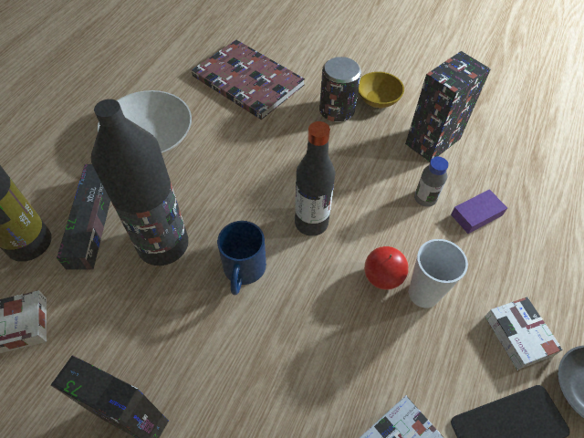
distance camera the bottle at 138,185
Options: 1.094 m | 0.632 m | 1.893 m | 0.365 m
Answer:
0.632 m
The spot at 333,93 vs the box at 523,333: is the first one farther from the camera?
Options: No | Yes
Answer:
Yes
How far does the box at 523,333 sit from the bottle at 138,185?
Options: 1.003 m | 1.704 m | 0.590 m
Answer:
0.590 m
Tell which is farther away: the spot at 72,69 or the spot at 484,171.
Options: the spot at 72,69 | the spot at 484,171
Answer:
the spot at 72,69
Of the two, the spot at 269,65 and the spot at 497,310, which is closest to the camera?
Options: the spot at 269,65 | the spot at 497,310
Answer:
the spot at 497,310
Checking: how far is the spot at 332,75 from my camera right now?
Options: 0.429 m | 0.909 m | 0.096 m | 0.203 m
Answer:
0.909 m
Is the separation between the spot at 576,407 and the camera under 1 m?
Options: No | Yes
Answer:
Yes
